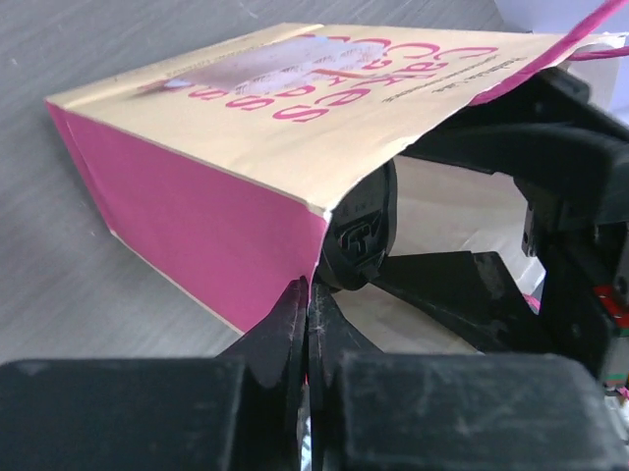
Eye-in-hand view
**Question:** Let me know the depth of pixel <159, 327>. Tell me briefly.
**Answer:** The camera is separated from pixel <159, 327> by 14.3 inches.

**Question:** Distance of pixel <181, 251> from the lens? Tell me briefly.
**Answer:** The image puts pixel <181, 251> at a depth of 8.4 inches.

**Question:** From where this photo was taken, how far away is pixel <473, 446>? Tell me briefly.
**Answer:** Pixel <473, 446> has a depth from the camera of 1.2 inches.

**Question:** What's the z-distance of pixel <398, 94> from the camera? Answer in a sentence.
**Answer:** From where the picture was taken, pixel <398, 94> is about 6.7 inches away.

